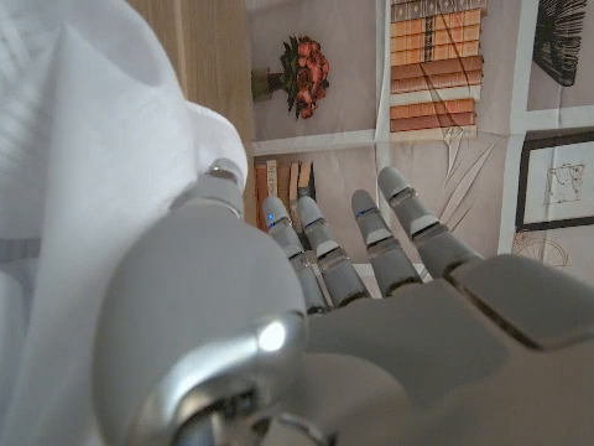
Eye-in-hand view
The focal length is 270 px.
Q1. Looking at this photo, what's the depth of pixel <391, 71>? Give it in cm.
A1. 35.3 centimeters.

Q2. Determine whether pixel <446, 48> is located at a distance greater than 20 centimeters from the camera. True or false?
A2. True.

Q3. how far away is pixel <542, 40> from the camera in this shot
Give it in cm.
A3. 31.2 centimeters.

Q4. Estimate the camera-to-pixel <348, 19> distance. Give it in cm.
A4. 36.3 centimeters.

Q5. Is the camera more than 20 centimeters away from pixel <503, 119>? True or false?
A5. True.

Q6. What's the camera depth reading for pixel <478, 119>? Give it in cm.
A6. 33.5 centimeters.

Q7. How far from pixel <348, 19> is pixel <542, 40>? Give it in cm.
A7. 22.5 centimeters.

